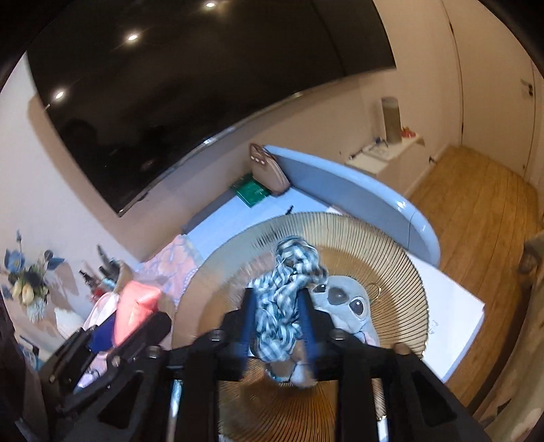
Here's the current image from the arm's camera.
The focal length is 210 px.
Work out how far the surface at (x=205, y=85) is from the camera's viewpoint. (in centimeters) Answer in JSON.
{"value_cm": 28.6}
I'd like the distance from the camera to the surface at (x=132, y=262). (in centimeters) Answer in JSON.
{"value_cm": 47.2}
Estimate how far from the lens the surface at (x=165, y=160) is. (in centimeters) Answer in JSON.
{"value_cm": 32.3}
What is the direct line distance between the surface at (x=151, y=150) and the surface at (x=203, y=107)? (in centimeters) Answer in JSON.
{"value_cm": 12.1}
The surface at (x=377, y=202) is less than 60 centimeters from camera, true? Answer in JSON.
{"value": true}
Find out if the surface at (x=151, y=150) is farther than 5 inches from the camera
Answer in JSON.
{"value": true}
